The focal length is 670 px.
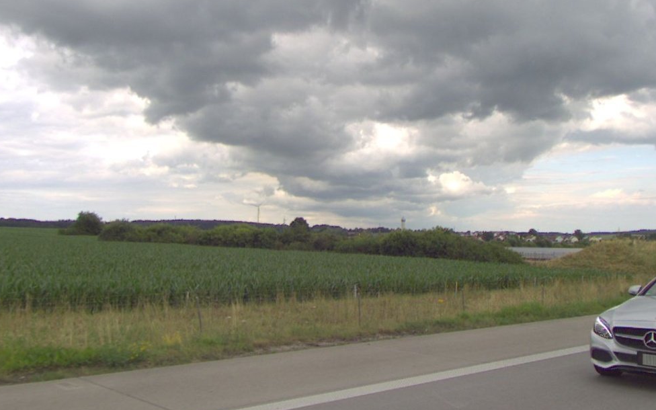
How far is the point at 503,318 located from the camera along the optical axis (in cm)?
1502

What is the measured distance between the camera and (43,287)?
22.6 m

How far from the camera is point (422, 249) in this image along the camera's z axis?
80.1 meters

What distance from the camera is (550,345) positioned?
11.1m

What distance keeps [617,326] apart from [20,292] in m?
20.0

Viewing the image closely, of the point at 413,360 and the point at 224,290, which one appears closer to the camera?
the point at 413,360

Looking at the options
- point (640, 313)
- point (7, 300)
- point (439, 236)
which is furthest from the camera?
point (439, 236)

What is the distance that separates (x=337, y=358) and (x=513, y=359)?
2513 millimetres

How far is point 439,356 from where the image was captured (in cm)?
963

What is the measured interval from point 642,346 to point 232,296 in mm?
22112

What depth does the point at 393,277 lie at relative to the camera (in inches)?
1451

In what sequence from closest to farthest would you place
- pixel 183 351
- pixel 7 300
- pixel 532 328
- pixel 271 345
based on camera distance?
1. pixel 183 351
2. pixel 271 345
3. pixel 532 328
4. pixel 7 300

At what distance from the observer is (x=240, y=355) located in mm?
9441

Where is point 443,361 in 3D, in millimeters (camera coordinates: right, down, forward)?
(1583, 2075, 9182)

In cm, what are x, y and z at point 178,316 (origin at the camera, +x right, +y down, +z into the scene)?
(-537, 383, 2348)

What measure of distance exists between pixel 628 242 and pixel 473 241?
52.2 feet

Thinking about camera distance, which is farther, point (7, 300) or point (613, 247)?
point (613, 247)

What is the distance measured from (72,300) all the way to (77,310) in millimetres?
2610

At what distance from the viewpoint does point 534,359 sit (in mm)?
9436

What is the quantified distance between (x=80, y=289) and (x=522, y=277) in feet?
101

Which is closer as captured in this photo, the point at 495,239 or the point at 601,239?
the point at 601,239

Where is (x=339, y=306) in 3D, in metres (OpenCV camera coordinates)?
(0.46, 4.20, 28.63)

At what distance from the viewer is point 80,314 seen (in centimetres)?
2154
